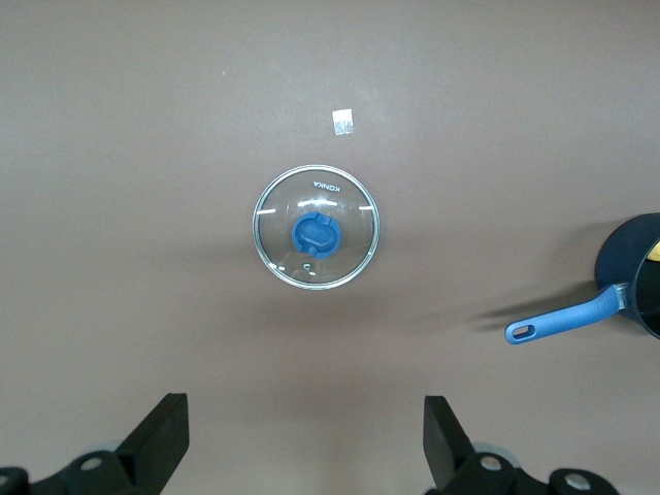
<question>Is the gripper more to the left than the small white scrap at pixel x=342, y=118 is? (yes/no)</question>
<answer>Yes</answer>
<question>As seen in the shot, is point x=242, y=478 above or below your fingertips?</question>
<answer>Point x=242, y=478 appears below the fingertips in the shot.</answer>
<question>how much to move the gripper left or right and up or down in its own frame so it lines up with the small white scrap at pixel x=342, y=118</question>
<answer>To line the gripper up with the small white scrap at pixel x=342, y=118 in its own frame, it should move 2.2 centimetres to the right and 20.5 centimetres up.</answer>
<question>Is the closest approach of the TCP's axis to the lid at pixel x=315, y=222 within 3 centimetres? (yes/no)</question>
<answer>No</answer>
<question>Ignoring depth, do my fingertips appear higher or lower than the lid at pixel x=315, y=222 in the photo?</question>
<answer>The fingertips are lower in the photo.</answer>
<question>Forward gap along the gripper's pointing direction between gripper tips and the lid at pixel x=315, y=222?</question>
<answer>To be level with the lid at pixel x=315, y=222, the gripper must still advance 34.3 centimetres.</answer>
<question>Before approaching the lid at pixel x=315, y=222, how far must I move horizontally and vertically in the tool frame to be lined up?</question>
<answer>The sideways and vertical offset from the gripper's axis to the lid at pixel x=315, y=222 is 1.3 centimetres to the left and 7.0 centimetres up.</answer>
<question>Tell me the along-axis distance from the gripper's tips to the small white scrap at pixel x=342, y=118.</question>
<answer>In the gripper's forward direction, the gap from the tips to the small white scrap at pixel x=342, y=118 measures 37.8 centimetres.</answer>
